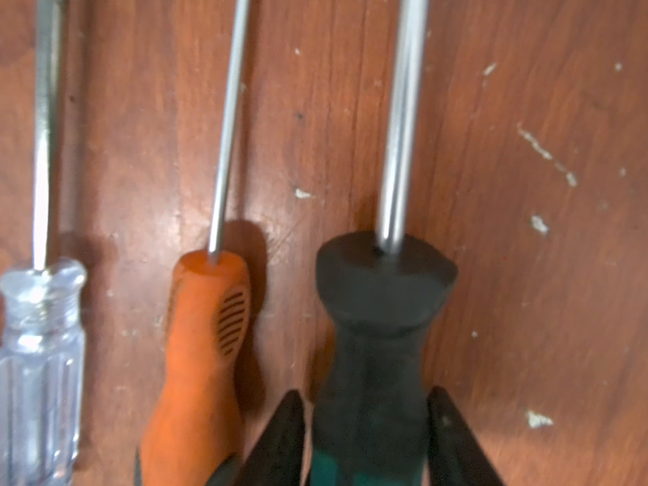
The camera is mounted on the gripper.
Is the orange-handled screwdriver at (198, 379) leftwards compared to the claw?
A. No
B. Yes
B. Yes

